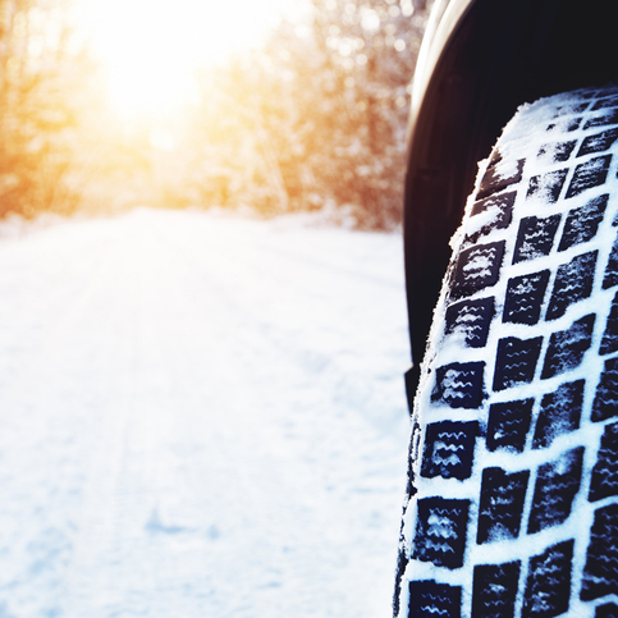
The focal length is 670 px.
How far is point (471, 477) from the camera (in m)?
0.284
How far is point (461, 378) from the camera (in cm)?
30.4
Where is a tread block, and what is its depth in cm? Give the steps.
Pixel: (612, 557)
Edges: (610, 594), (612, 504)
Span in the image = sqrt((612 - 610)**2 + (594 - 504)**2) = 90 px
Actual span ~ 3.4 cm
Depth = focal length * actual span / span in the image = 670 * 3.4 / 90 = 25.3 cm
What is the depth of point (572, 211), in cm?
32.1
